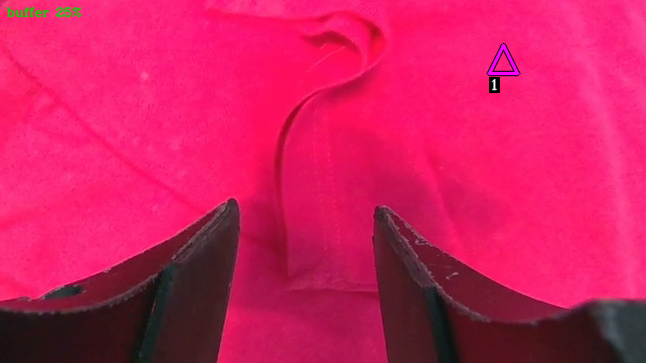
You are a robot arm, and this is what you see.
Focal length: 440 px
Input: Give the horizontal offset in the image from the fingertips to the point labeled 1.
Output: 81 millimeters right, more or less.
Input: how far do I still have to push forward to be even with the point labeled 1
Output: Looks like 69 millimeters.
